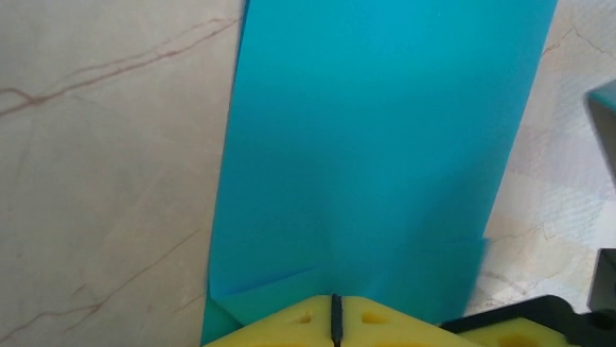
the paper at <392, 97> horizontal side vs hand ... right
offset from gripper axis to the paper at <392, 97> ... right: 1.2 cm / up: 4.6 cm
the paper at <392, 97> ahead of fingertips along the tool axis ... 1.7 cm
